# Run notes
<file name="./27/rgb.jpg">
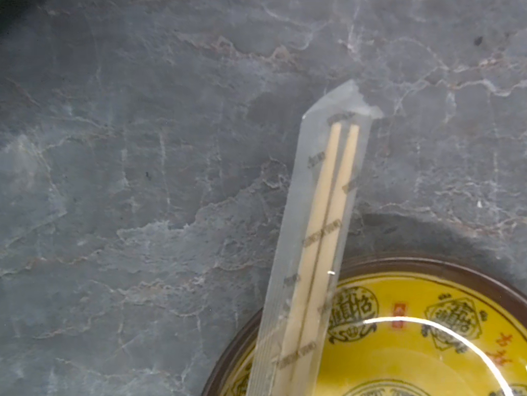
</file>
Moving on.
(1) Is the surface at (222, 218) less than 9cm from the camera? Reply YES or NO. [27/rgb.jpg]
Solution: NO.
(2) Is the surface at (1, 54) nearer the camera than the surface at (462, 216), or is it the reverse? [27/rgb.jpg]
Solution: The surface at (462, 216).
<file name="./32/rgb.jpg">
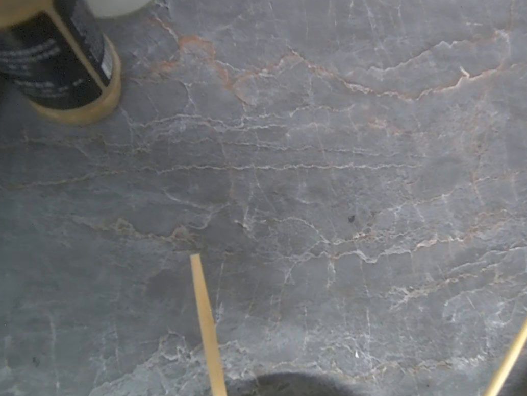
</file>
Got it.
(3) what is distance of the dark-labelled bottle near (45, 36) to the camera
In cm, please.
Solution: 10.7cm.
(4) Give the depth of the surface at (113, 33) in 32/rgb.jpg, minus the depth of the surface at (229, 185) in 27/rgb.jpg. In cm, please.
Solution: 2.8cm.
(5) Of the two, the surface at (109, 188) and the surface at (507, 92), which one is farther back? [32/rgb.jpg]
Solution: The surface at (507, 92).
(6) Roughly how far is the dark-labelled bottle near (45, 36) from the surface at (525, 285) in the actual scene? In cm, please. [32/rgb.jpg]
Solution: 23.4cm.
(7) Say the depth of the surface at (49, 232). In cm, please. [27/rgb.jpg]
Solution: 14.8cm.
